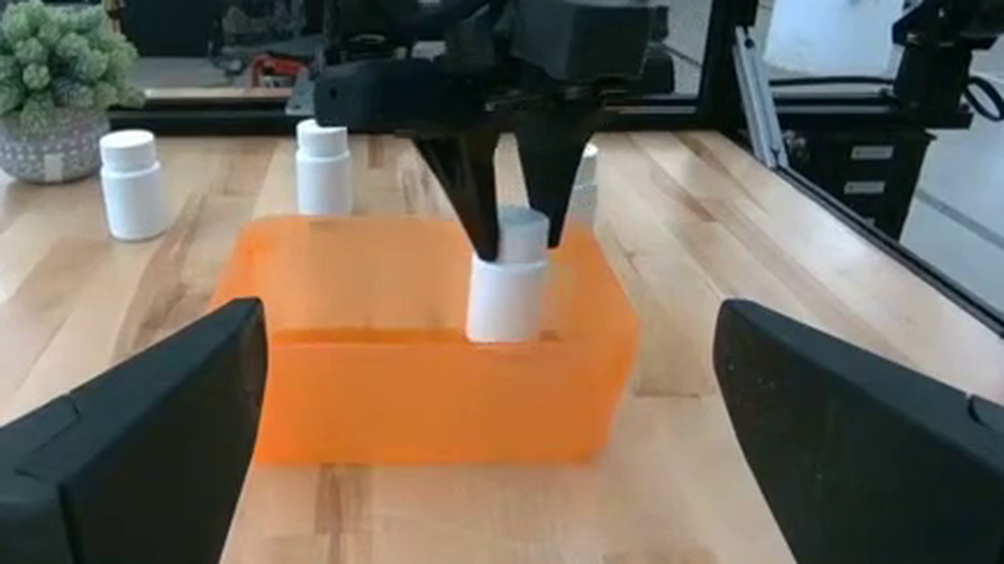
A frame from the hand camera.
Tell me the width of the bottle at <135, 202> in the real world. Reply in plain English. -> It measures about 42 mm.
please estimate depth for the potted plant at <42, 58>
Reply in plain English. -> Approximately 604 mm.
How long is the bottle at <135, 202>, measured along its longest visible side? Reply in plain English. -> It's 82 mm long.
Using depth, how far is the bottle at <135, 202> from the orange basket at <387, 391>? Reply in plain English. -> My estimate is 308 mm.
